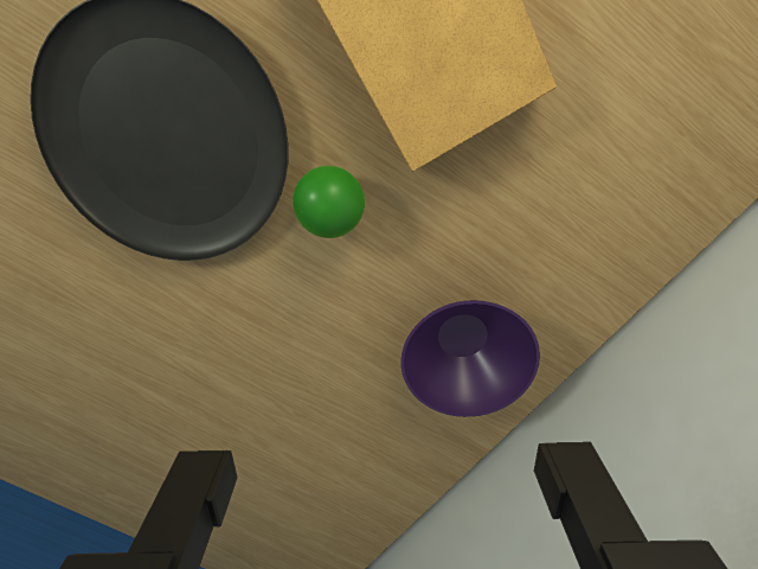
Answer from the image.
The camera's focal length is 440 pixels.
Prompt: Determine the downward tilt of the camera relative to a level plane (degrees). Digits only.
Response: 66

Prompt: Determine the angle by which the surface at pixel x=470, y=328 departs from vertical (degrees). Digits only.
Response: 90

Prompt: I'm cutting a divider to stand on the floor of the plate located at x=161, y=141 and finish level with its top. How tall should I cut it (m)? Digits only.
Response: 0.016

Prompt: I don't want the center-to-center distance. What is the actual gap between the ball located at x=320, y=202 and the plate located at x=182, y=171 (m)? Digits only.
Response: 0.015

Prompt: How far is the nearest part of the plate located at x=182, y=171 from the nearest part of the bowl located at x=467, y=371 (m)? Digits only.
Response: 0.179

